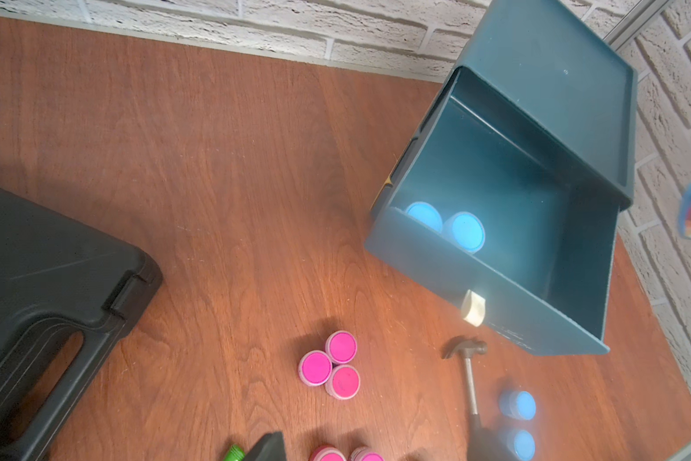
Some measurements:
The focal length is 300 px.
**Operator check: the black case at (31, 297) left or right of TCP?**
Going by the photo, left.

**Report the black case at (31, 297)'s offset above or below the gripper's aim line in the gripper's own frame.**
It's 29 millimeters down in the gripper's frame.

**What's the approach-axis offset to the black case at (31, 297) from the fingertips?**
I'd say 129 millimeters.

